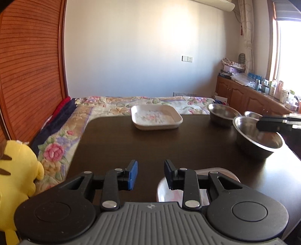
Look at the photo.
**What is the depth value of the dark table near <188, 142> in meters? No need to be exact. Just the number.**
0.34

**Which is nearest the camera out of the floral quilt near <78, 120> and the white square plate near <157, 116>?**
white square plate

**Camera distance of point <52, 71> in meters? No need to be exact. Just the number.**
0.77

